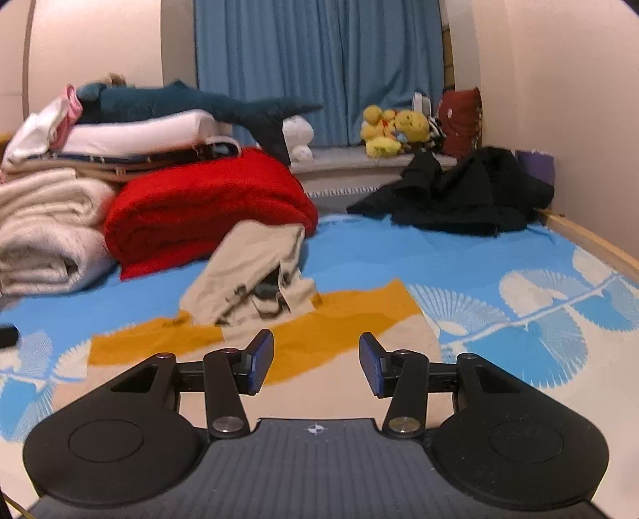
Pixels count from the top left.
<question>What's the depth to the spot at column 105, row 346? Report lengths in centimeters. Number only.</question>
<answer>42</answer>
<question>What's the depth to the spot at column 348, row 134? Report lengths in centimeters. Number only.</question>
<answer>182</answer>
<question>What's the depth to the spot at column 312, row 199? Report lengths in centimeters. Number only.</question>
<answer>124</answer>
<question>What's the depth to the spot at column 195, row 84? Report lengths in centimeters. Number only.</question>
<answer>149</answer>
